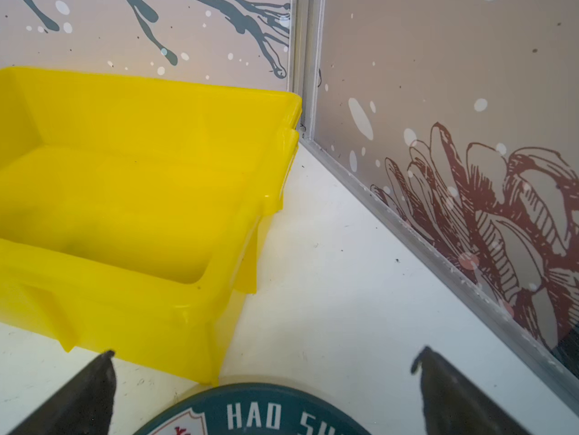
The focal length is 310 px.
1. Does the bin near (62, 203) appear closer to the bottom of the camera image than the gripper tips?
no
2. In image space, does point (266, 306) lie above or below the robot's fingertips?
above
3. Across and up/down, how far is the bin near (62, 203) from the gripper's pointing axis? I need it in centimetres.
left 21.4 centimetres; down 6.2 centimetres
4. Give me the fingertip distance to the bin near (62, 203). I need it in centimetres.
around 30.9 centimetres
